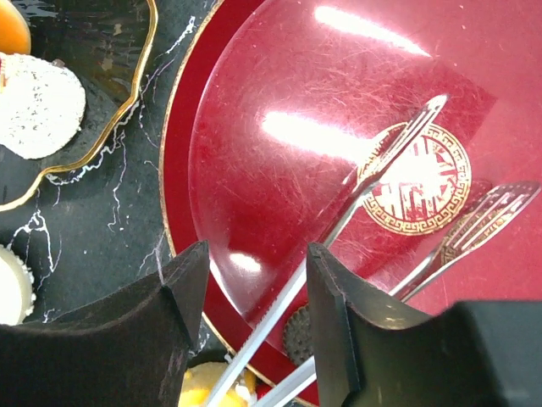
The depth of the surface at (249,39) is 22.1 centimetres.
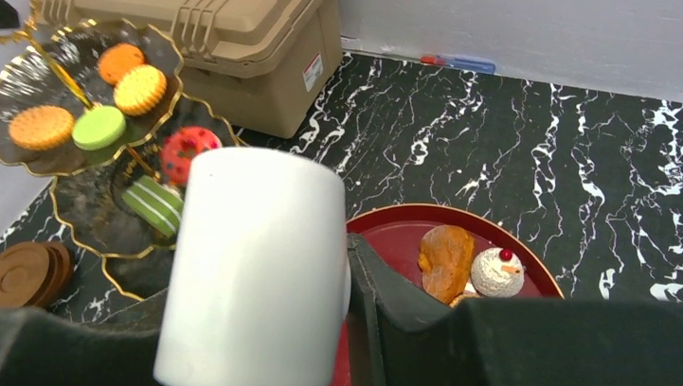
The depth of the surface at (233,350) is 6.9 centimetres.
